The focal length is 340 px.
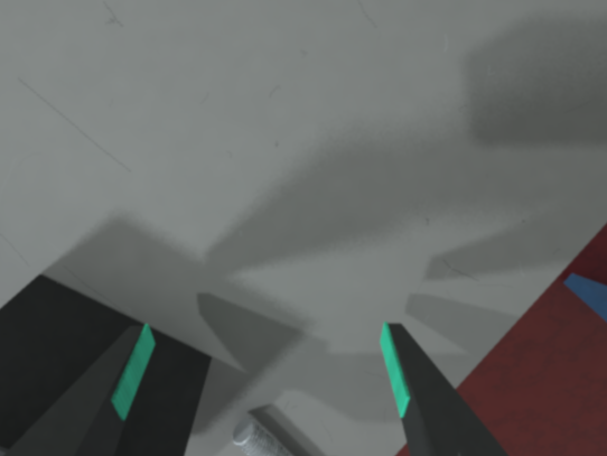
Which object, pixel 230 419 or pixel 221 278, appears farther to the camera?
pixel 230 419

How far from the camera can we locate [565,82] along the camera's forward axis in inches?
4.93

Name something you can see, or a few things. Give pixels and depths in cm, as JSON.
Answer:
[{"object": "box", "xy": [39, 370], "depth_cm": 13.3}]

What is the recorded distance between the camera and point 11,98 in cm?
12.5

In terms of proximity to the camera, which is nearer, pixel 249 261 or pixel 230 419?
pixel 249 261

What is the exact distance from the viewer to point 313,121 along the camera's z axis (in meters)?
0.130

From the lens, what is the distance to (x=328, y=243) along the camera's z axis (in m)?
0.156

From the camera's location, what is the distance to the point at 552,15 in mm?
115

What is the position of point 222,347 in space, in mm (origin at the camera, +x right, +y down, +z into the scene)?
(-45, 67, 187)

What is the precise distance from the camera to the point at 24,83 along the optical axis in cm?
12.2

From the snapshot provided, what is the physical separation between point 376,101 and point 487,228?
3.00 inches

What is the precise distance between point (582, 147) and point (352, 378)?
157mm

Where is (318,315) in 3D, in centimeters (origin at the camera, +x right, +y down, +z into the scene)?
(0.8, 4.5, 17.6)

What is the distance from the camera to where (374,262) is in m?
0.161

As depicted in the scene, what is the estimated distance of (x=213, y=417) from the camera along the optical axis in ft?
0.709

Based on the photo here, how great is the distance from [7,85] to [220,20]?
0.084 metres

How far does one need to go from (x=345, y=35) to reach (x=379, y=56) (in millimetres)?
14
